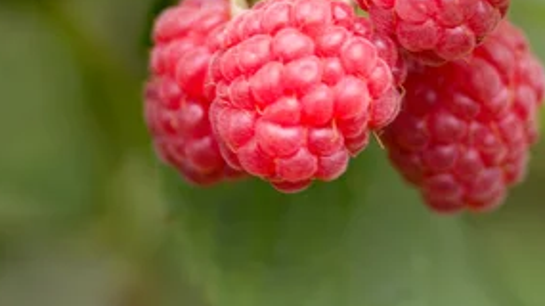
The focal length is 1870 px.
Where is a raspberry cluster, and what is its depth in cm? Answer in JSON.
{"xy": [364, 65], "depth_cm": 19.4}
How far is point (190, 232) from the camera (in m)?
0.245
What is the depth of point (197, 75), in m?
0.206
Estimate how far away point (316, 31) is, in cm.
19.5
